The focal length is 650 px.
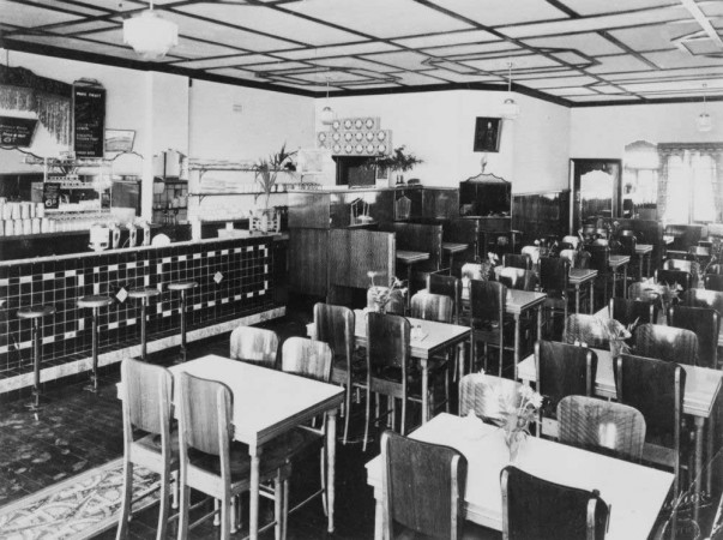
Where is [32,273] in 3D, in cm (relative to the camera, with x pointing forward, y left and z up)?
(577, 293, -3)

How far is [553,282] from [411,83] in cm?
514

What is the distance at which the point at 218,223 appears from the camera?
10.1 metres

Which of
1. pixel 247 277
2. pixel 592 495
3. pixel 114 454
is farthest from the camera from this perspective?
pixel 247 277

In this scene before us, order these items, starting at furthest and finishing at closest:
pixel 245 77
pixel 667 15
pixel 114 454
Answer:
pixel 245 77 → pixel 667 15 → pixel 114 454

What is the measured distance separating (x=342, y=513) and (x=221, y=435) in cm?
121

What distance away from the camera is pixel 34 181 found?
829 centimetres

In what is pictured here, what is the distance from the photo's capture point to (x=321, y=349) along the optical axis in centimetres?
390

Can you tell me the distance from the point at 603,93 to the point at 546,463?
10871 mm

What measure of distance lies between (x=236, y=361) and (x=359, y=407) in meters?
1.82

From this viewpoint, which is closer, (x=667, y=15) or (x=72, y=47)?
(x=667, y=15)

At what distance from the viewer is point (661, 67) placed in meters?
9.28

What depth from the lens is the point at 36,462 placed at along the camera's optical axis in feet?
14.5

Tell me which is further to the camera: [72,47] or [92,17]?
[72,47]

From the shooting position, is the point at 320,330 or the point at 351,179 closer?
the point at 320,330

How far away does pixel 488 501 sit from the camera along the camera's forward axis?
8.23 ft

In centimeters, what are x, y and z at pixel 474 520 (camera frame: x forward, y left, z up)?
(253, -44, -98)

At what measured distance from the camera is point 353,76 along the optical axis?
34.1 ft

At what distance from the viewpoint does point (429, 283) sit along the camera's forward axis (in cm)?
642

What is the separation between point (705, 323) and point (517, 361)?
157 centimetres

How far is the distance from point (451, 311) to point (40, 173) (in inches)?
232

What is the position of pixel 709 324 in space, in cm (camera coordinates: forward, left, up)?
(492, -264, -41)

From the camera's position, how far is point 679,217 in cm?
1327
